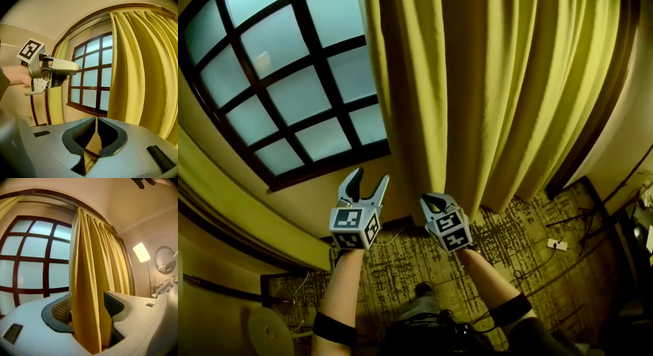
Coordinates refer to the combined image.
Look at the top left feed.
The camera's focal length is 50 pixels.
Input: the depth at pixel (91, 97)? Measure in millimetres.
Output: I'd estimate 651 mm.
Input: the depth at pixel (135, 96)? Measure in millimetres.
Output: I'd estimate 231 mm.
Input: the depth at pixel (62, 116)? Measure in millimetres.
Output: I'd estimate 926 mm.
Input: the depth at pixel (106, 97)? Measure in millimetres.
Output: I'd estimate 531 mm.
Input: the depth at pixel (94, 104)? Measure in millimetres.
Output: I'd estimate 618 mm.
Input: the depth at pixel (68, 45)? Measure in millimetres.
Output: I'd estimate 1170 mm.
